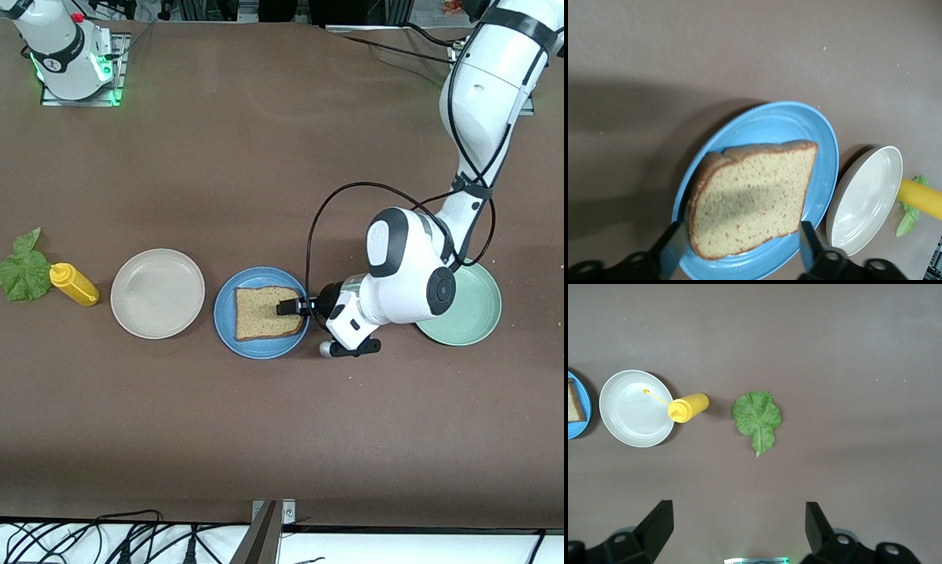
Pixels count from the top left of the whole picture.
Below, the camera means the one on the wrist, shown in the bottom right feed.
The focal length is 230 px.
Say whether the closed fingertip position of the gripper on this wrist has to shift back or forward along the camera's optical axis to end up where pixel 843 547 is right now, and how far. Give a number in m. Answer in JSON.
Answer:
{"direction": "back", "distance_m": 0.066}

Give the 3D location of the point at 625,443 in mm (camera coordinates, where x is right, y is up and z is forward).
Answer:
(-361, -51, 618)

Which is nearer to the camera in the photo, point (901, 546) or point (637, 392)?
point (901, 546)

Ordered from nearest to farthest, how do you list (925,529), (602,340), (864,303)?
(864,303) → (602,340) → (925,529)

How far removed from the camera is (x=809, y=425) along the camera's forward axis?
57.8 cm

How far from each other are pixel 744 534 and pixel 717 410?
0.373 m

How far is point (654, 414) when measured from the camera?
0.590 meters

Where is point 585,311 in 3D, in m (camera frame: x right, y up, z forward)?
(-0.417, 0.278, 0.547)

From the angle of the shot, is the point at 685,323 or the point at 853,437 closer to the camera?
the point at 685,323

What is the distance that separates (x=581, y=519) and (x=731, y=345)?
0.685 metres

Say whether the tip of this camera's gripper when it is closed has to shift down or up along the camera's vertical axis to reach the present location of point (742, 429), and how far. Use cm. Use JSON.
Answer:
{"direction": "up", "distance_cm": 4.7}

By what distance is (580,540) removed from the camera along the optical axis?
2.293 feet

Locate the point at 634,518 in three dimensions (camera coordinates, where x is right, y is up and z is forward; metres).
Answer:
(-0.364, -0.280, 0.671)

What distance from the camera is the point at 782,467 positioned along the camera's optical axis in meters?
0.608

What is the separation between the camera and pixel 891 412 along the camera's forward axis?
21.95 inches

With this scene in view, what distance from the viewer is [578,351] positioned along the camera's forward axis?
57.0cm

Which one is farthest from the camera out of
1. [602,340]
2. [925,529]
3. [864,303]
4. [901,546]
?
[925,529]

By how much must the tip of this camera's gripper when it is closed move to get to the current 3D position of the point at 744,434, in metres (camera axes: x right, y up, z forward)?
(-0.020, 0.034, 0.430)

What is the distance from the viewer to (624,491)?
0.653 meters

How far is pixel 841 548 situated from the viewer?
0.098 m

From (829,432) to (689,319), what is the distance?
443 millimetres

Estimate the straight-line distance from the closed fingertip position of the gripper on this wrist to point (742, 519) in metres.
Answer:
0.532

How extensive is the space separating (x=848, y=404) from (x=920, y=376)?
177 millimetres

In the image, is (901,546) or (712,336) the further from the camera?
(712,336)

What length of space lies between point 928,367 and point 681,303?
0.602 m

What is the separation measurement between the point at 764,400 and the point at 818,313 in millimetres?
236

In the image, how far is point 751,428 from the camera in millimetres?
568
